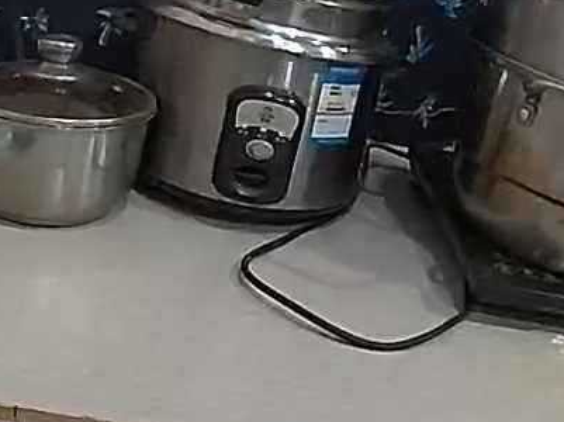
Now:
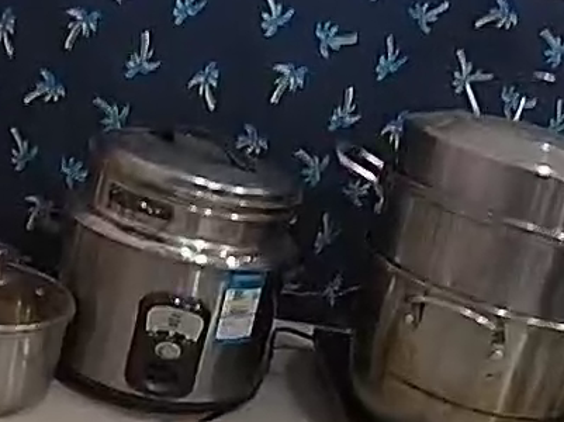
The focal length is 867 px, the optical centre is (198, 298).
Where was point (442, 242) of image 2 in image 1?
[556, 30]
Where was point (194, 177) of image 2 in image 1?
out of view
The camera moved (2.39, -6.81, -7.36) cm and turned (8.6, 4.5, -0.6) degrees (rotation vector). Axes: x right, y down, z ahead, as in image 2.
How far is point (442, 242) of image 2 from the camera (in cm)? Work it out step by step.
Same point in image 1: (556, 30)
Lens distortion: too large to triangulate
Depth by eye ~ 78.8 cm
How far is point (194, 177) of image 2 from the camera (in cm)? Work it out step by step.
Same point in image 1: out of view, so can't triangulate
Depth by eye ~ 83.2 cm
